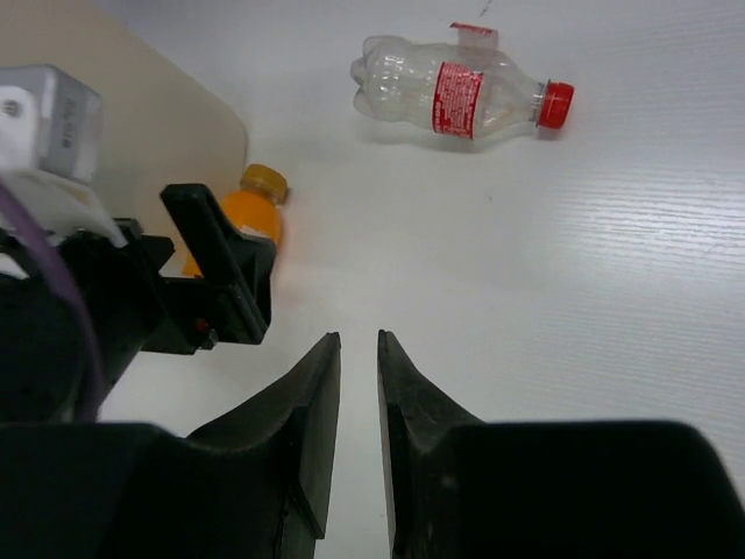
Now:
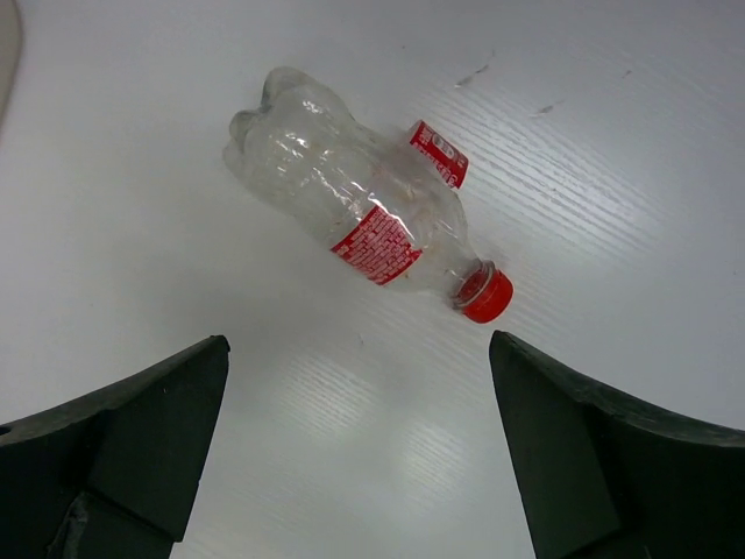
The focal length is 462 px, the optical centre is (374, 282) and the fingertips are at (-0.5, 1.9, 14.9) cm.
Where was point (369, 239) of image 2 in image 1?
[448, 85]
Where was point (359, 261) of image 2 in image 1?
[450, 109]
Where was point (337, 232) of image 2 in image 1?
[428, 96]
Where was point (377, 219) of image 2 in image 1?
[447, 69]
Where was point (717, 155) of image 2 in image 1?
out of view
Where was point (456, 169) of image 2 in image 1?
[485, 29]
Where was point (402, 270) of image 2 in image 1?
[477, 94]
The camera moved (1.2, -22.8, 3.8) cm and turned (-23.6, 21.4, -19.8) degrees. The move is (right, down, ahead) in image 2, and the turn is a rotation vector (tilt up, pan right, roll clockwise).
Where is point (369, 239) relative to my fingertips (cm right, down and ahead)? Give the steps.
Match in image 1: (448, 85)
Lens distortion: small
Corrected for the turn = (448, 85) rotated by (23.6, -21.4, 19.8) degrees = (392, -175)
Disparity in y = -175 - 239 = -414 px
Pixels from centre = -175 - 282 = -457 px
Depth = (focal length * move down - pixels from centre * move ahead) / disparity = (462 * (-22.8) - (-457) * 3.8) / (-414) = (-10533.6 - (-1736.6)) / (-414) = -8797 / (-414) = 21.2 cm
Right of the camera = (x - centre x) * depth / focal length = (369 - 374) * 21.2 / 462 = -0.2 cm
Down from the camera = (y - centre y) * depth / focal length = (239 - 282) * 21.2 / 462 = -2.0 cm
Offset = (right, down, depth) - fingertips = (-0.2, -2.0, 21.2) - (-0.5, 1.9, 14.9) = (0.3, -3.9, 6.3) cm
Would the fingertips close on that exact spot? no
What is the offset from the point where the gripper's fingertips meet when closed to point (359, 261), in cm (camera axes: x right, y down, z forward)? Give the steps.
Match in image 1: (450, 109)
Lens distortion: small
Corrected for the turn = (450, 109) rotated by (23.6, -21.4, 19.8) degrees = (382, -138)
Disparity in y = -138 - 261 = -399 px
Pixels from centre = -138 - 282 = -420 px
Depth = (focal length * move down - pixels from centre * move ahead) / disparity = (462 * (-22.8) - (-420) * 3.8) / (-399) = (-10533.6 - (-1596)) / (-399) = -8937.6 / (-399) = 22.4 cm
Right of the camera = (x - centre x) * depth / focal length = (359 - 374) * 22.4 / 462 = -0.7 cm
Down from the camera = (y - centre y) * depth / focal length = (261 - 282) * 22.4 / 462 = -1.0 cm
Offset = (right, down, depth) - fingertips = (-0.7, -1.0, 22.4) - (-0.5, 1.9, 14.9) = (-0.2, -2.9, 7.5) cm
Would the fingertips close on that exact spot? no
